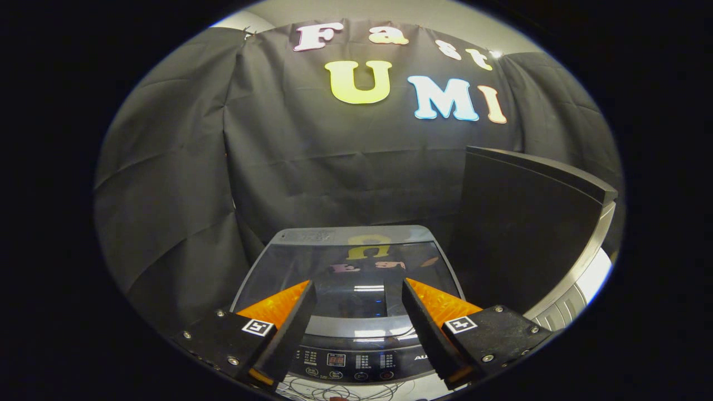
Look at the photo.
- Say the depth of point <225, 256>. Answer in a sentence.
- Seen from the camera, point <225, 256> lies at a depth of 54.5 centimetres.
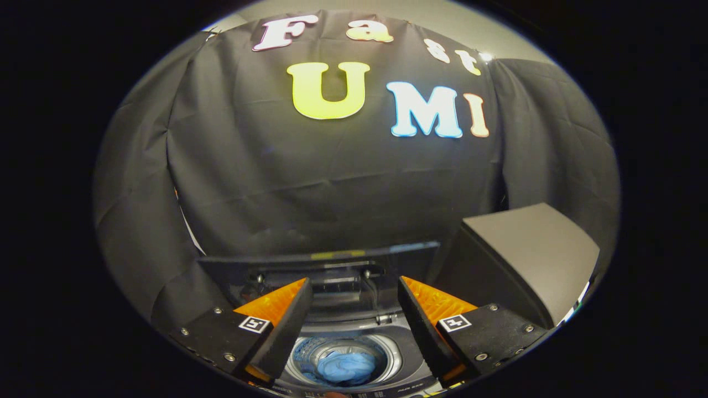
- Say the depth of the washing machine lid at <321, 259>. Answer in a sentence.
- Seen from the camera, the washing machine lid at <321, 259> lies at a depth of 21.8 centimetres.
